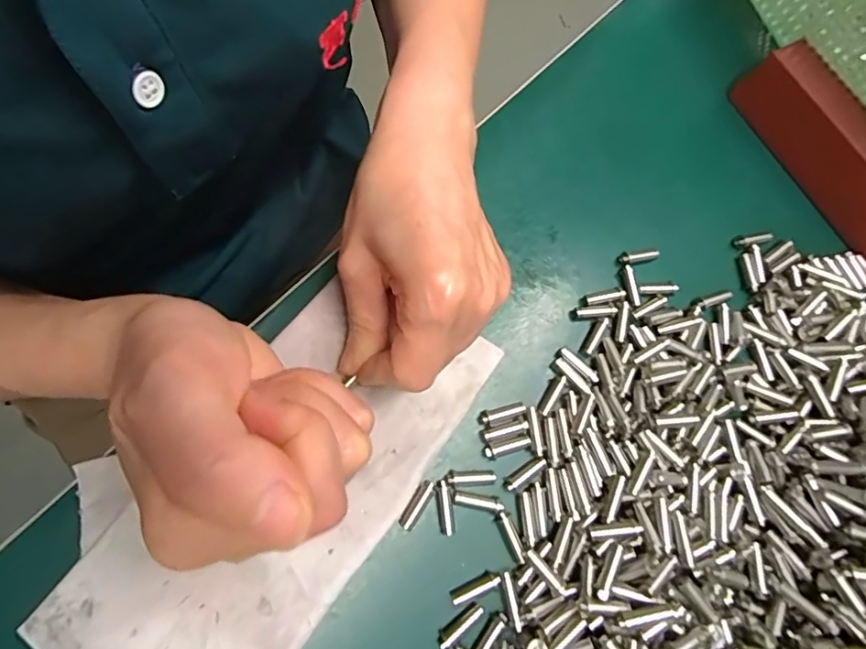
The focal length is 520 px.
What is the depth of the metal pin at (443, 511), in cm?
21.9
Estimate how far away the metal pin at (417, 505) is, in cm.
21.5
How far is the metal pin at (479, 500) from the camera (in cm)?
22.1
